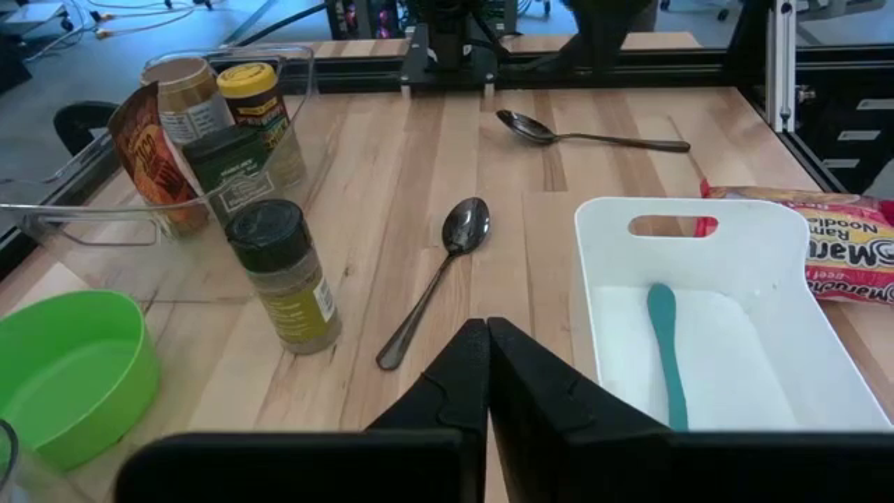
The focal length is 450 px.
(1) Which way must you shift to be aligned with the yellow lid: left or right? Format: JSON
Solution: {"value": "left"}
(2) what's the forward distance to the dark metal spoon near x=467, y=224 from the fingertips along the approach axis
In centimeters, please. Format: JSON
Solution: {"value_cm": 27.1}
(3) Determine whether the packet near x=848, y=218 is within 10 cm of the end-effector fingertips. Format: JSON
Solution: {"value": false}
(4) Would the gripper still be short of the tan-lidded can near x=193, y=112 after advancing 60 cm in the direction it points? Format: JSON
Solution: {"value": false}
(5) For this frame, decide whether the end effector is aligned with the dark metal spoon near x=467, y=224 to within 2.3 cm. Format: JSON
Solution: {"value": false}
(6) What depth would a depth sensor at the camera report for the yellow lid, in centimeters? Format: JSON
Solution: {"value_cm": 38.5}
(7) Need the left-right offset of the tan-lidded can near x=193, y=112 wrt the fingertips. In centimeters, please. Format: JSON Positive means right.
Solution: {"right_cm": -23.9}
